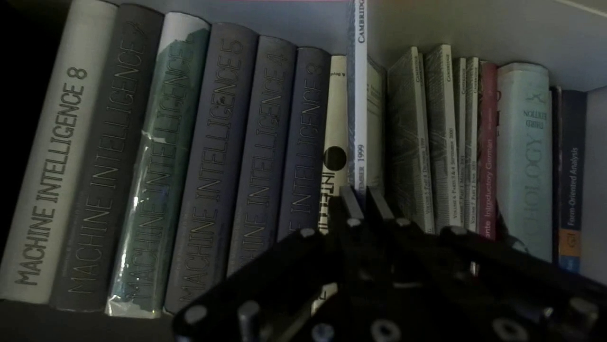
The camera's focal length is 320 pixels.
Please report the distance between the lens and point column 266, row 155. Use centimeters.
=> 29.3 cm
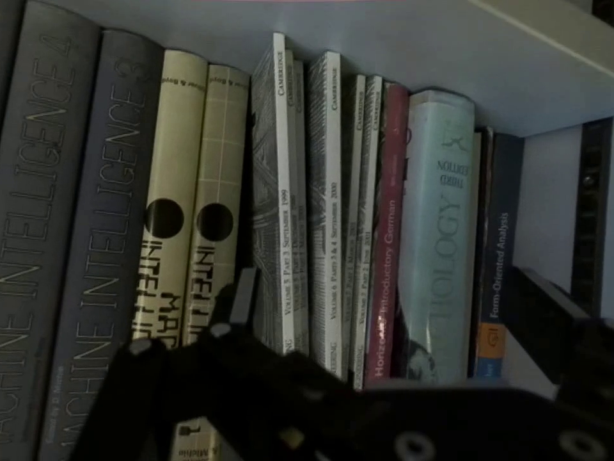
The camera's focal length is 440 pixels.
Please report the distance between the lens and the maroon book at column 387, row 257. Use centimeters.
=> 25.9 cm
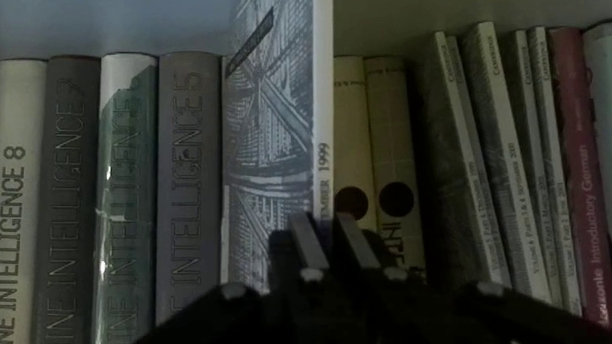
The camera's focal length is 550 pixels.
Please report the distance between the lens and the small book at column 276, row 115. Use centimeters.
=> 20.8 cm
